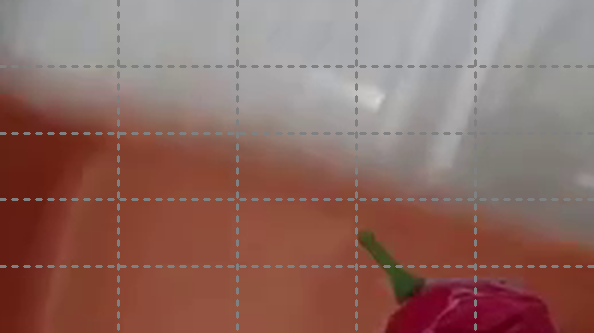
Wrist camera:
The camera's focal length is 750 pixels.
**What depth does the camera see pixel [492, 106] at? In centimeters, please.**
Around 22.1 centimetres.

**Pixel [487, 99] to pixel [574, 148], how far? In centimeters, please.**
Around 3.0 centimetres.

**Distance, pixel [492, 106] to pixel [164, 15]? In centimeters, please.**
Around 10.6 centimetres.

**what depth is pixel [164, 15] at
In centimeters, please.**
Around 24.9 centimetres.

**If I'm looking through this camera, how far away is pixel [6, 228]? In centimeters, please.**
Around 23.7 centimetres.

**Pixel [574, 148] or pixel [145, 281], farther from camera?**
Pixel [145, 281].

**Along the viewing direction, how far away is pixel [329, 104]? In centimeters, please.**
Around 23.4 centimetres.

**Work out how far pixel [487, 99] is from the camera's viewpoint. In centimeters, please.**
Around 22.1 centimetres.

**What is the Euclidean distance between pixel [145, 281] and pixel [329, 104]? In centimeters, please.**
Around 8.2 centimetres.

